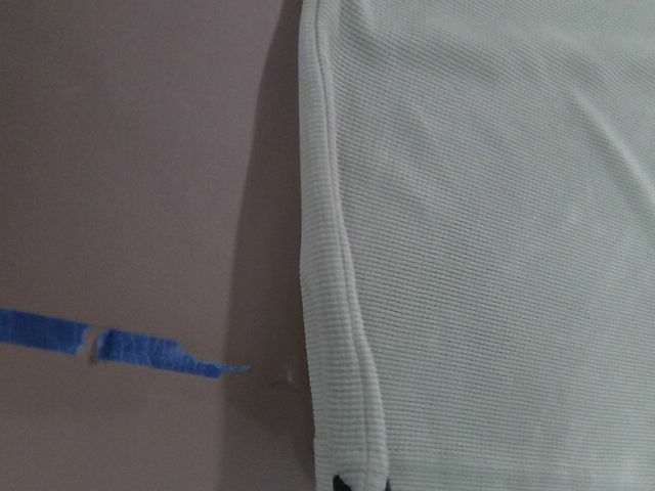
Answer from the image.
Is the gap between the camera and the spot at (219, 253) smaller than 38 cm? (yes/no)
yes
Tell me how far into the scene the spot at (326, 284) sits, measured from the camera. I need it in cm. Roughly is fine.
16
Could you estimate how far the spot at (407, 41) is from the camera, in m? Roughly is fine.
0.20
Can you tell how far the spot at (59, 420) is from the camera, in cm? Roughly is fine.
15
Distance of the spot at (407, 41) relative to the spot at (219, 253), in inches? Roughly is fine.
5
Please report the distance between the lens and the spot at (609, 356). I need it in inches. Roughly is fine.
9
